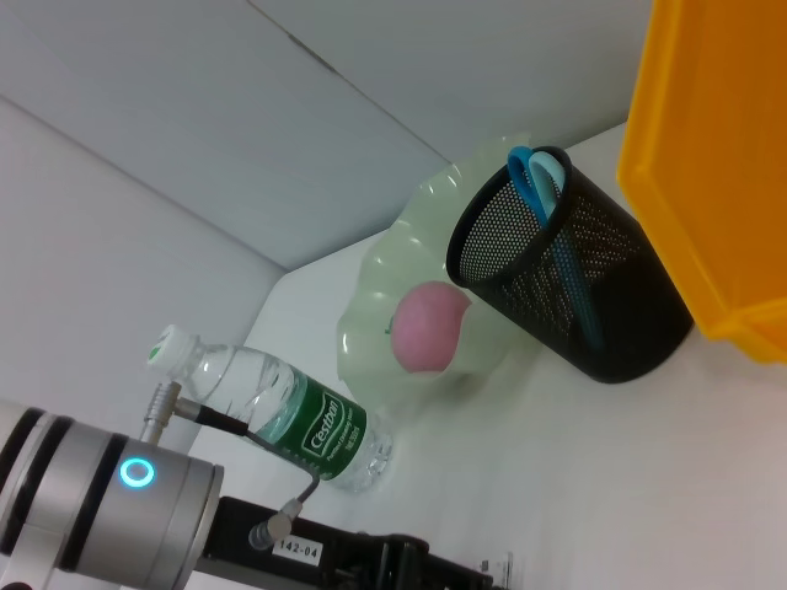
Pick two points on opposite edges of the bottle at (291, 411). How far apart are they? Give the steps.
Physical size ≈ 17.7 cm
Edges: (163, 332), (384, 469)
Apparent size = √((384 − 163)² + (469 − 332)²) = 260 px
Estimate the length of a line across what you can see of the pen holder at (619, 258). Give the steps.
Physical size ≈ 12.8 cm
Edges: (481, 190), (660, 362)
Apparent size = √((660 − 481)² + (362 − 190)²) = 248 px
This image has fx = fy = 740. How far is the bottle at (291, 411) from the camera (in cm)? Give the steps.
Depth = focal length × physical size / apparent size = 740 × 17.7 / 260 = 50.4 cm
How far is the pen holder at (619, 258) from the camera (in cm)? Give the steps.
Depth = focal length × physical size / apparent size = 740 × 12.8 / 248 = 38.2 cm
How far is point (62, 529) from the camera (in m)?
0.300
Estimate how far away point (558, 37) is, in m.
0.492
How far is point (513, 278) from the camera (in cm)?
34.3
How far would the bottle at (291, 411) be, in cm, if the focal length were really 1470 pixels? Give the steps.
Depth = focal length × physical size / apparent size = 1470 × 17.7 / 260 = 100.1 cm
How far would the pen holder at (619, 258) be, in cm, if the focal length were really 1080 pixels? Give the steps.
Depth = focal length × physical size / apparent size = 1080 × 12.8 / 248 = 55.7 cm
